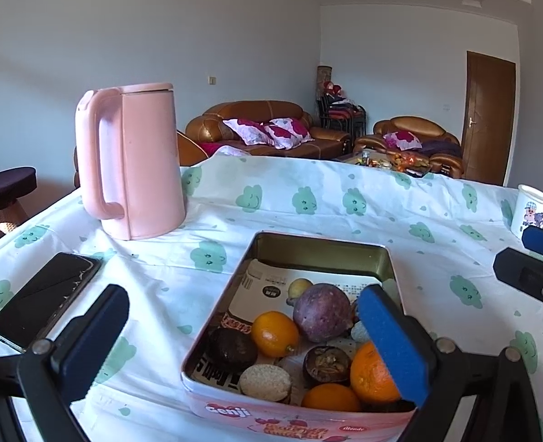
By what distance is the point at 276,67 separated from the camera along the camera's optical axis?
11.452ft

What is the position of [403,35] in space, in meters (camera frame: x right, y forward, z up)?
(2.220, 3.372, 2.894)

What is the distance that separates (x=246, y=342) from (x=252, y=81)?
139.57 inches

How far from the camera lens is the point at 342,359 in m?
0.183

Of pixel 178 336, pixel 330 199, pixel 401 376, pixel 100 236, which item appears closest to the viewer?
pixel 401 376

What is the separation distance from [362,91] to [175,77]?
123.67 inches

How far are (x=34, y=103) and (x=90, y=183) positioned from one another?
2082mm

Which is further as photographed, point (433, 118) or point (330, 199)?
point (433, 118)

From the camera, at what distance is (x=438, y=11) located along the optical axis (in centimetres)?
285.1

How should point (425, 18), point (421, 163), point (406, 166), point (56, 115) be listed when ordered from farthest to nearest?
point (425, 18), point (421, 163), point (406, 166), point (56, 115)

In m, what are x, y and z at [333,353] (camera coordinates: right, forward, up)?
(0.048, 0.187, -0.098)

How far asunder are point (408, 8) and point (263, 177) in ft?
15.759

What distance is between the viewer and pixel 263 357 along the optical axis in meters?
0.205

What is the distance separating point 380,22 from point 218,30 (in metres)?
2.833

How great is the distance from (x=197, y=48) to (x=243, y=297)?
9.691ft

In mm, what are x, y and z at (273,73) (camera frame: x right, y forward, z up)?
(70, 3480, 2032)

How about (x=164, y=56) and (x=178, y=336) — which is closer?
(x=178, y=336)

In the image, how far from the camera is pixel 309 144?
303.0 centimetres

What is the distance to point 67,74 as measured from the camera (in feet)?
4.971

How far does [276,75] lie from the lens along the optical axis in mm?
3533

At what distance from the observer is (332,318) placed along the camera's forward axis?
204 mm

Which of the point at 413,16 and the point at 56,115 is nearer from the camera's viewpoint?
the point at 56,115

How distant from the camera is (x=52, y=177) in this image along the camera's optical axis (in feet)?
5.525
